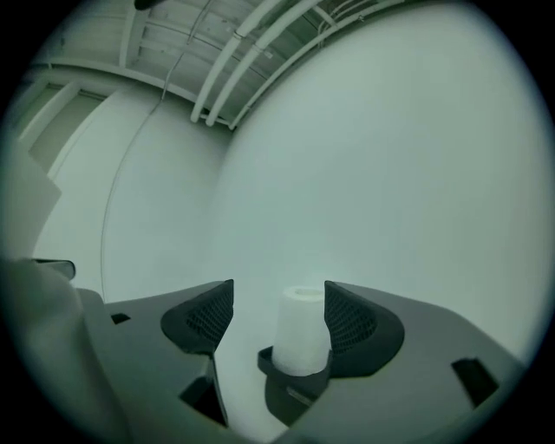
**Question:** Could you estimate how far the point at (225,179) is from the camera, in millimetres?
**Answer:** ~919 mm

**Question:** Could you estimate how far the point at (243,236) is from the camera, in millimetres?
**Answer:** ~487 mm

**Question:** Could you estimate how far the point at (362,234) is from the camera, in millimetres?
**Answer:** ~191 mm

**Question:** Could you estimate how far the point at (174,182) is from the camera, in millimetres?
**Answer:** ~893 mm

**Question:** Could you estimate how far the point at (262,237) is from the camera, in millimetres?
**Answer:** ~398 mm

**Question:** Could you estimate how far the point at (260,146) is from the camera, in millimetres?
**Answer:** ~604 mm

